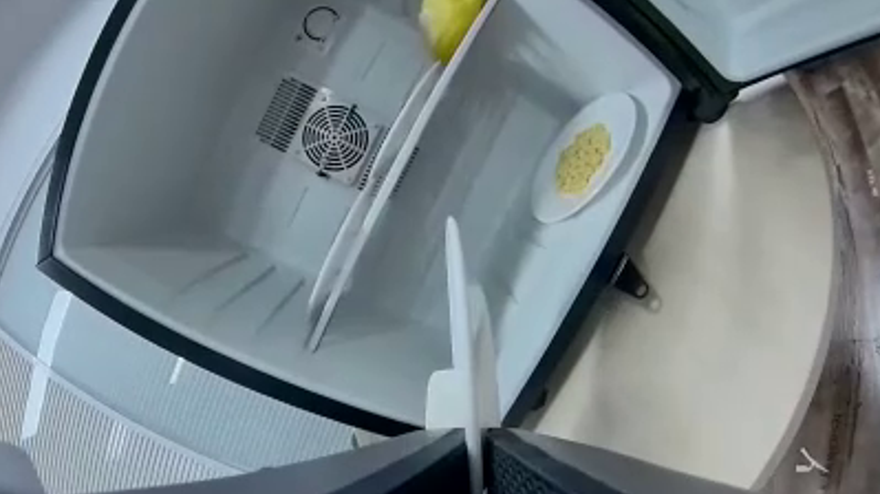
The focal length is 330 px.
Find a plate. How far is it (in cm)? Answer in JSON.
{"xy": [616, 111], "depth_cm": 29.6}
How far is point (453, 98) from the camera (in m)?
0.407
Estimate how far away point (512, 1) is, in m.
0.247
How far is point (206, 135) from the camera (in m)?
0.308
